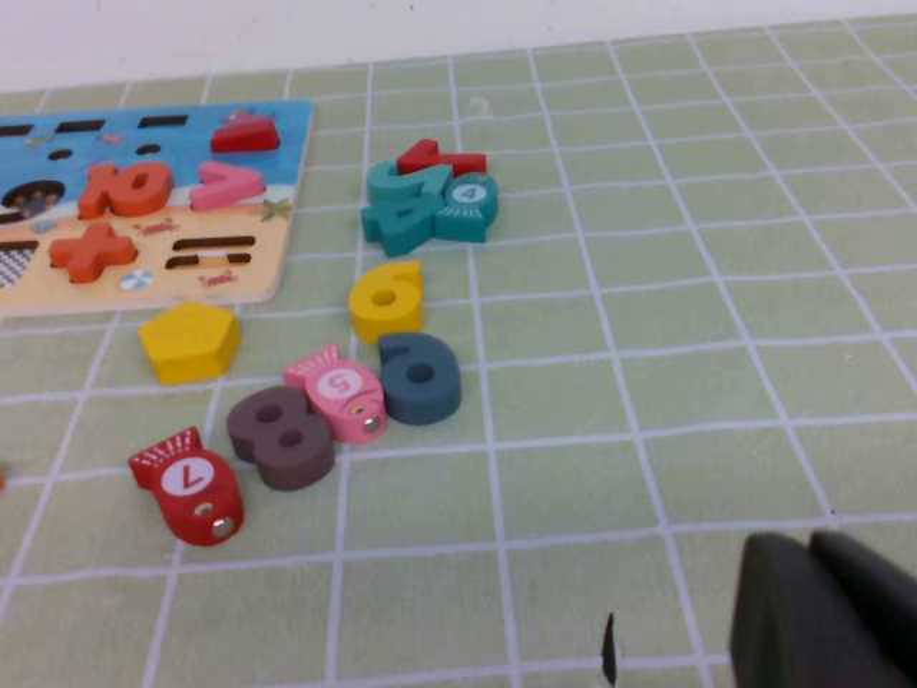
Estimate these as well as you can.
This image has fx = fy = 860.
Question: Suppose a detector swapped the horizontal pixel positions of the yellow hexagon block near (189, 340) and the pink fish near (341, 390), with x growing rightward. Would the x-value it gives the pink fish near (341, 390) be too small or too large?
Answer: too small

Question: Which horizontal direction in the camera image points from the pink fish near (341, 390) toward the yellow hexagon block near (189, 340): left or right?
Answer: left

